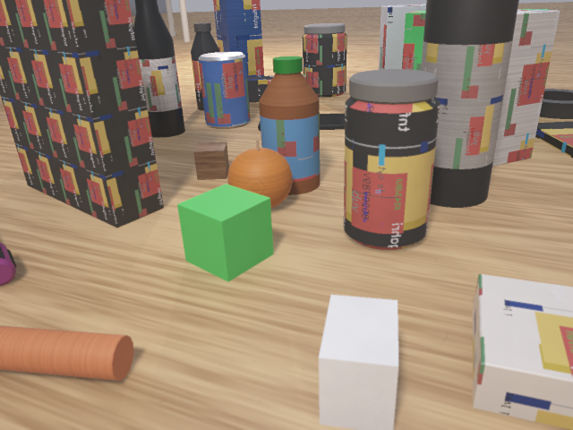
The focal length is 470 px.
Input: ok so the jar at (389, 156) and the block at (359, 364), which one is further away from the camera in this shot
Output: The jar
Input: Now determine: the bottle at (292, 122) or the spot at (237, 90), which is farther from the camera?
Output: The spot at (237, 90)
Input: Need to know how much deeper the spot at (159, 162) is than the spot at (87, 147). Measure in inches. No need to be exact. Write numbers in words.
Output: Eight inches
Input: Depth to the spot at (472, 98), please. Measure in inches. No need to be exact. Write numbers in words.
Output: Sixteen inches
